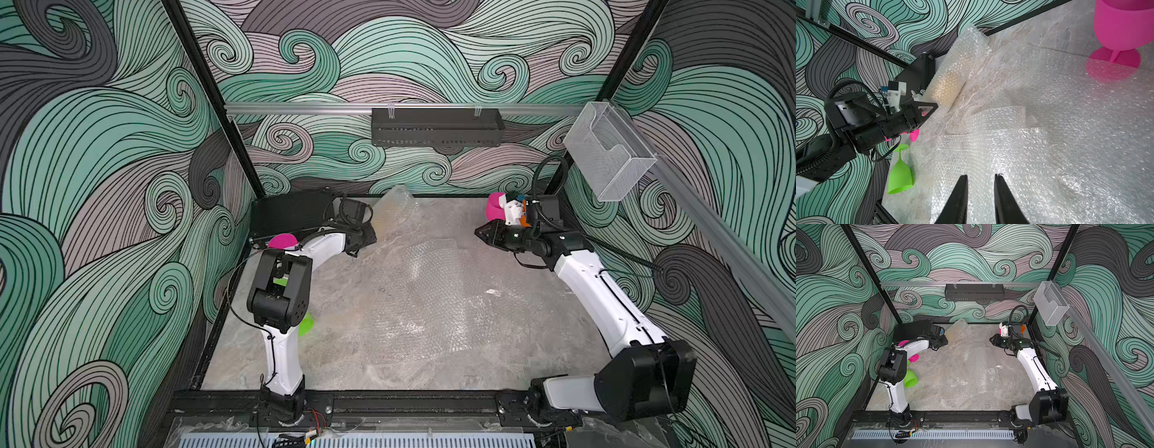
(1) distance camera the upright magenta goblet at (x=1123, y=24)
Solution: 13.4 cm
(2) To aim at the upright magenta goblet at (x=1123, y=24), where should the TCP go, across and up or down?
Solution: 15.5 cm right, then 10.5 cm up
